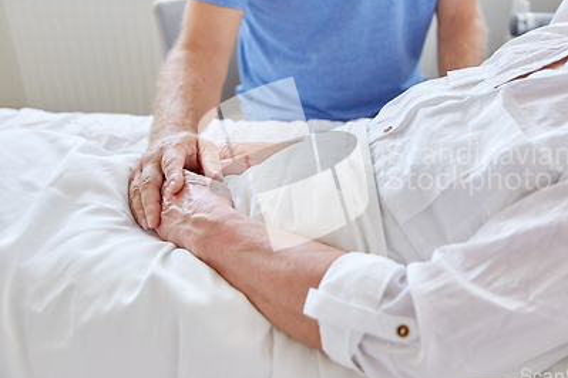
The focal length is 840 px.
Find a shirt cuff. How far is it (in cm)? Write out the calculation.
Position in the image: (356, 306)
Edge pixels: (345, 365), (366, 255)
Size in the image = sqrt((366 - 345)**2 + (365 - 255)**2) = 112 px
Actual size ~ 13.5 cm
Distance = focal length * actual size / size in the image = 840 * 13.5 / 112 = 101.2 cm
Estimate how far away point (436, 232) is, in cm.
110.5
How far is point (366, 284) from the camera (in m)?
0.999
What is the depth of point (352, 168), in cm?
123.4
